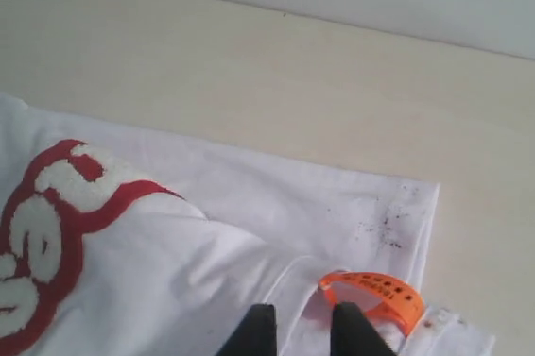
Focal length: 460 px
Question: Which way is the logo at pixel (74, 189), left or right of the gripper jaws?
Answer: left

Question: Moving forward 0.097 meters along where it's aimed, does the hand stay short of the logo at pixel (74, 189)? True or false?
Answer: true

